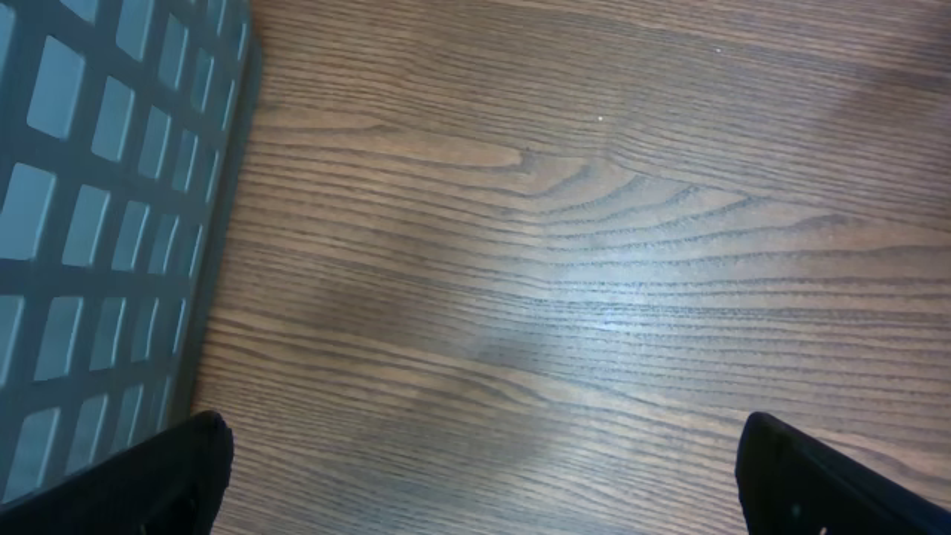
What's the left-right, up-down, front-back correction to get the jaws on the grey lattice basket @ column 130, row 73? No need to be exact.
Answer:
left 0.12 m, then up 0.06 m, then forward 0.10 m
